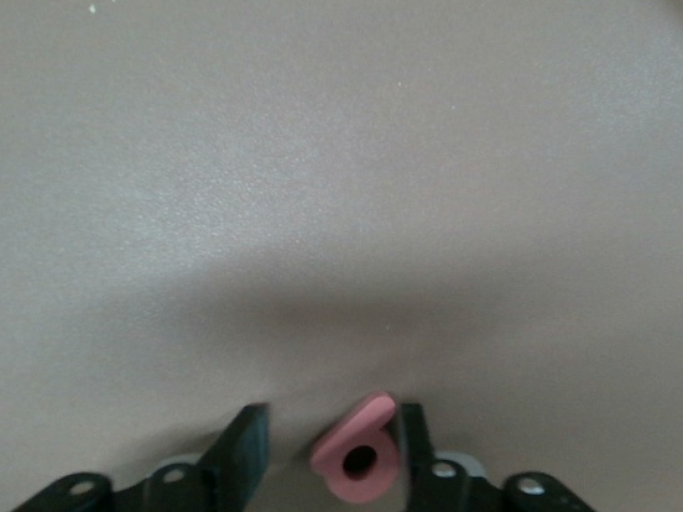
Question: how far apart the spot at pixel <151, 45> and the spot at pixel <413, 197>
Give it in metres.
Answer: 0.098m

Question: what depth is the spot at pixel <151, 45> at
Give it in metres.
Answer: 0.154m

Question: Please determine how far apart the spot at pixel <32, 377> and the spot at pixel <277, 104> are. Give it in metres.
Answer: 0.114m

